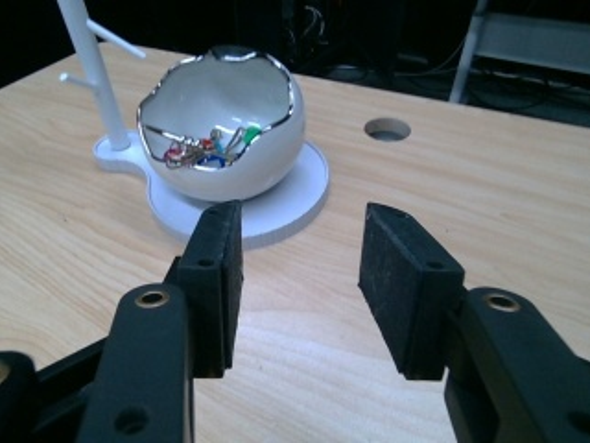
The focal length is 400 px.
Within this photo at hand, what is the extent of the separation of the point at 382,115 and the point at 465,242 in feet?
0.661

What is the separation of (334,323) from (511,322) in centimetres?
21.4

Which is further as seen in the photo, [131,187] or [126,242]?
[131,187]

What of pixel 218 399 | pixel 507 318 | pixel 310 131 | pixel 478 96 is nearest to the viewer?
pixel 507 318

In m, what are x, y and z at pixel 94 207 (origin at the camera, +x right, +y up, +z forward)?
(-0.189, 0.013, 0.367)

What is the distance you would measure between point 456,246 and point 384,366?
0.396 ft

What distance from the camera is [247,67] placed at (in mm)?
329

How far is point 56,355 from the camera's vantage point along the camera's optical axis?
260 millimetres

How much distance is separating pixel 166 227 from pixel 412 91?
5.585 feet

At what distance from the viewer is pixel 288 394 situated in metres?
0.239

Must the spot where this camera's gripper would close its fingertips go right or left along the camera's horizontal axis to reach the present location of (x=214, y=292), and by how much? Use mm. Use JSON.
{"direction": "left", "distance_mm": 17}

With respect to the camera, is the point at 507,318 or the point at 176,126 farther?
the point at 176,126

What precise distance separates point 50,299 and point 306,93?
1.220 ft

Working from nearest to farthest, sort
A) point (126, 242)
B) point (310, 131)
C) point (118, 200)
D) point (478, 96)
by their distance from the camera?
point (126, 242)
point (118, 200)
point (310, 131)
point (478, 96)

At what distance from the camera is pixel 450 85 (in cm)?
182.3

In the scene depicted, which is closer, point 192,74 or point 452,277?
point 452,277

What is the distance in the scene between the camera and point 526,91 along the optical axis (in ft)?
5.854

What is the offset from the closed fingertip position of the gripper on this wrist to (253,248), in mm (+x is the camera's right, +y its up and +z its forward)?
(-36, -15, 209)

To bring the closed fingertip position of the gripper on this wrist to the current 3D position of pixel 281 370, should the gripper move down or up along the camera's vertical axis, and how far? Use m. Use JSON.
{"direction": "down", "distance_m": 0.086}

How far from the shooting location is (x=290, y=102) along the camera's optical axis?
0.966 feet

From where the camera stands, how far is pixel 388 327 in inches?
3.53

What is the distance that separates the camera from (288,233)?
12.89 inches

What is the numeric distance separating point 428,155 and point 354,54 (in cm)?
179.0

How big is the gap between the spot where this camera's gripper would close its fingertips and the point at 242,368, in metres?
0.167

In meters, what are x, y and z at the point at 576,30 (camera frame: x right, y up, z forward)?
(0.893, 0.608, 1.325)

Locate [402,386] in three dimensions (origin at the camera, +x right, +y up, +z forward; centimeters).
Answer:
(6.4, -9.8, 24.2)

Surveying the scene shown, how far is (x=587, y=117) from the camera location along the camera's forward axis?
162.5cm
